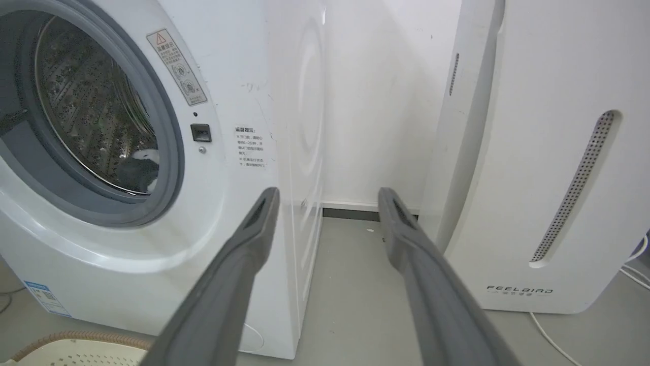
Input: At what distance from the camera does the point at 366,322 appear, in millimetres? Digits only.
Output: 590
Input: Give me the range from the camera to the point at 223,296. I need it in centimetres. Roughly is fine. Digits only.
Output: 6
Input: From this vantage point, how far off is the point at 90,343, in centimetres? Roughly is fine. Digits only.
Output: 40
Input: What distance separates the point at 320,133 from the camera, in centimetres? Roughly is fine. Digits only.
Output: 67
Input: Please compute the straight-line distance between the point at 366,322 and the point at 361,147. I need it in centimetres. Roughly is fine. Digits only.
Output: 50
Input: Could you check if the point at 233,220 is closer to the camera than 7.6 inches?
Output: No.
